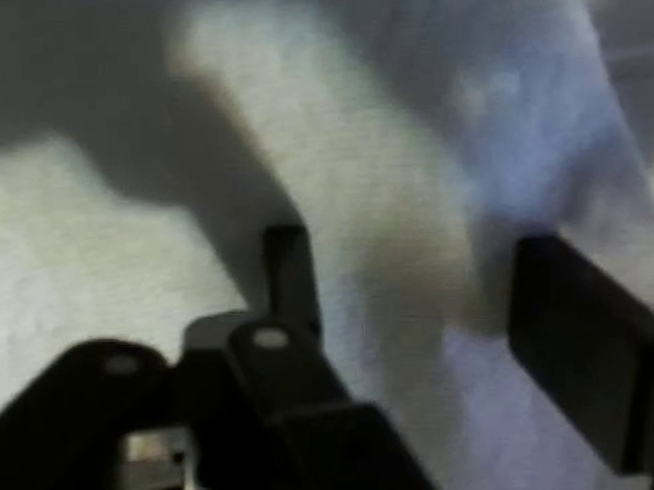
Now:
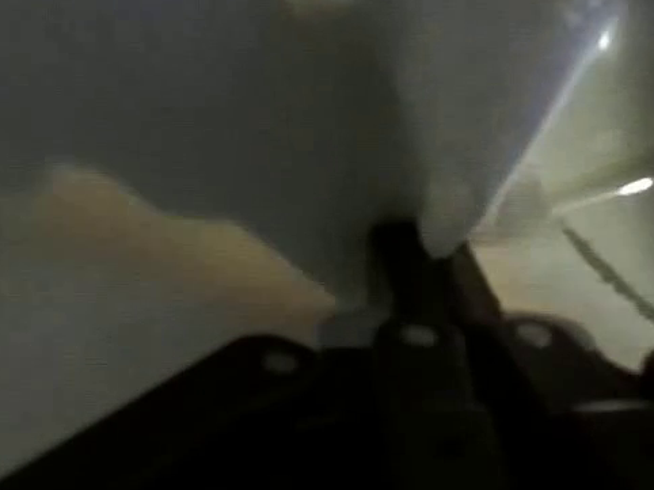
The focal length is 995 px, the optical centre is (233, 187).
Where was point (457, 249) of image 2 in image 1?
on the gripper
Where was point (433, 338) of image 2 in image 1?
on the gripper
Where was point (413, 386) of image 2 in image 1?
on the gripper
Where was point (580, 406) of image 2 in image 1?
on the gripper
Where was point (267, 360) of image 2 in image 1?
on the gripper
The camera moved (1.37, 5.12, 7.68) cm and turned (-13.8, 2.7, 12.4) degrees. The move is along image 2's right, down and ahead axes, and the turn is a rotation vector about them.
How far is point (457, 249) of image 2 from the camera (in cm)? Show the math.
Match in image 1: it moves with the camera, so can't triangulate
Depth by eye ~ 15.6 cm
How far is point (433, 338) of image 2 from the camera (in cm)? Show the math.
Match in image 1: it moves with the camera, so can't triangulate
Depth by eye ~ 12.5 cm
